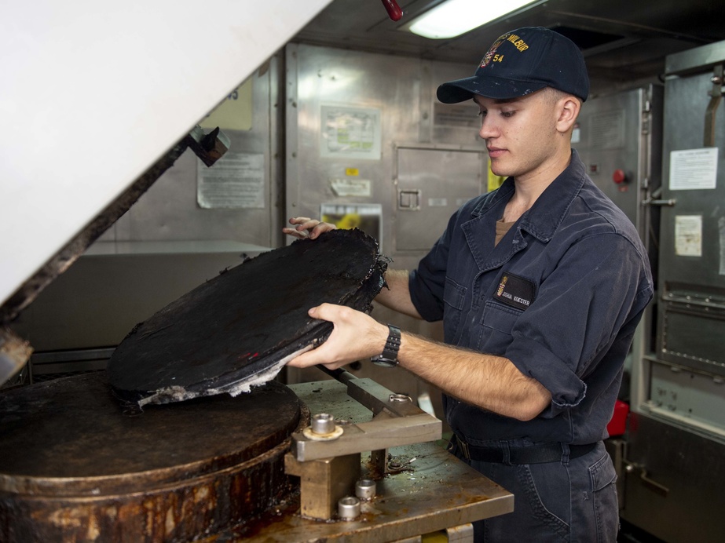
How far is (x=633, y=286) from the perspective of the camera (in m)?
1.37

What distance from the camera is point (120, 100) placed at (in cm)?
83

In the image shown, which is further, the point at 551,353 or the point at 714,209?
the point at 714,209

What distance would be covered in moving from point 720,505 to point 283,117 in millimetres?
2643

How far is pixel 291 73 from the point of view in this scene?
3.04 meters

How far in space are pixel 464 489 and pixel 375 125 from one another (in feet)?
7.85

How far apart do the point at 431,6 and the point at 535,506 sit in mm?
1945

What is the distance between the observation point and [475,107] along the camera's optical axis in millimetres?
3483

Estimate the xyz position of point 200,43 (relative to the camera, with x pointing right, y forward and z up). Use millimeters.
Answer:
(-227, 872, 320)

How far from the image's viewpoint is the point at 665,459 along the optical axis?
9.42ft

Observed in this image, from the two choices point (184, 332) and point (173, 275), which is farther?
point (173, 275)

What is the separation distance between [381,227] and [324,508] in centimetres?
234

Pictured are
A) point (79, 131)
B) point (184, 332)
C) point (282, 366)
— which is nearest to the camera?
point (79, 131)

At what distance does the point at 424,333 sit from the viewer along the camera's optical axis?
340 cm

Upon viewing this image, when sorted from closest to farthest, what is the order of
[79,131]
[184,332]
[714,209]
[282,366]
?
[79,131] → [282,366] → [184,332] → [714,209]

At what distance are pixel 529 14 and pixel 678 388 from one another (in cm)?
184

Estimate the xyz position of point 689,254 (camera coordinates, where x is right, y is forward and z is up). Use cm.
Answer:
(147, 275, 8)

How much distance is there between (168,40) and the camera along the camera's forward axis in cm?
85

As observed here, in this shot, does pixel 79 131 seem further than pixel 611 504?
No

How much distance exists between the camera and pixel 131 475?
37.6 inches

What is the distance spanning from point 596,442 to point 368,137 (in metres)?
2.12

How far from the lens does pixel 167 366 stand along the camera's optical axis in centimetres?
123

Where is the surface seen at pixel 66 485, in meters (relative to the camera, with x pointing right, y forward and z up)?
(-0.44, 0.94, -0.32)
